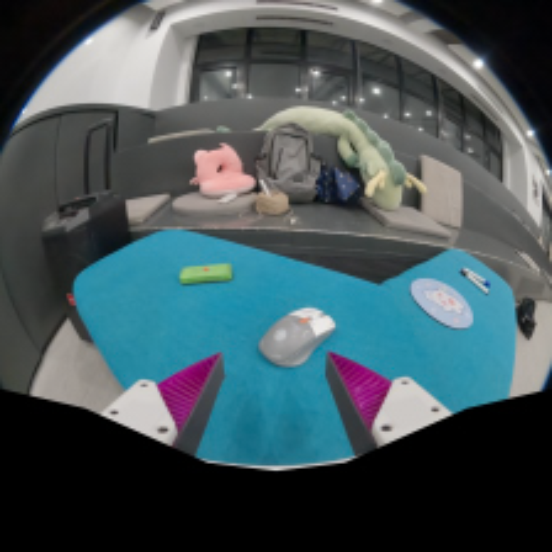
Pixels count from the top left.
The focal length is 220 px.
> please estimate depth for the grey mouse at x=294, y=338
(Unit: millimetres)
Maybe 275 mm.
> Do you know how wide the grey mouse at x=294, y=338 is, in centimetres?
The grey mouse at x=294, y=338: about 6.3 cm.
